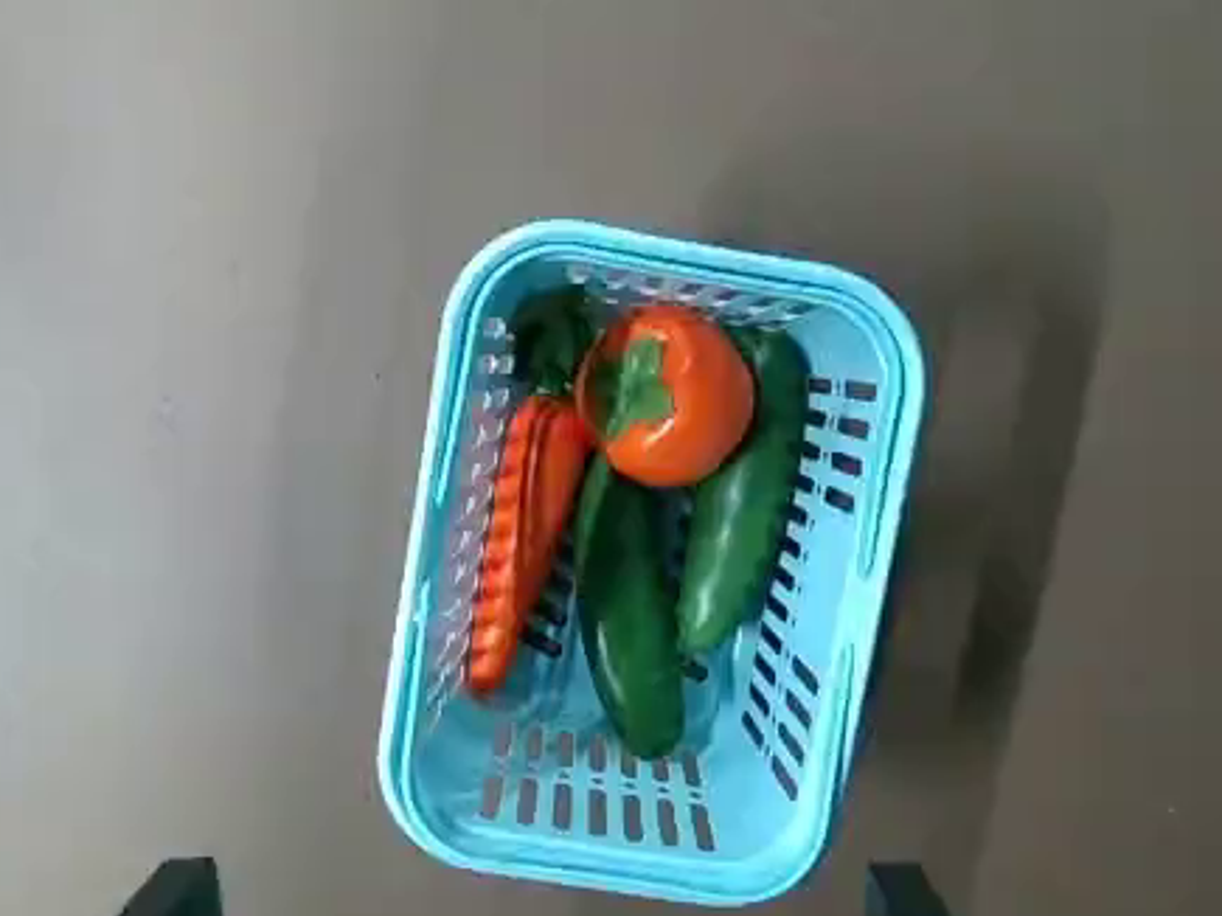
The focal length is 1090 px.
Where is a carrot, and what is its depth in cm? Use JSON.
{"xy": [546, 436], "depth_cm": 55.3}
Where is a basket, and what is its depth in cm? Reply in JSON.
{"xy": [515, 782], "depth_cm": 52.8}
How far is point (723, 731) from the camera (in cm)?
60.3
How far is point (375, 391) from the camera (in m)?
0.590
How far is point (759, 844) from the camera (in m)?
0.489
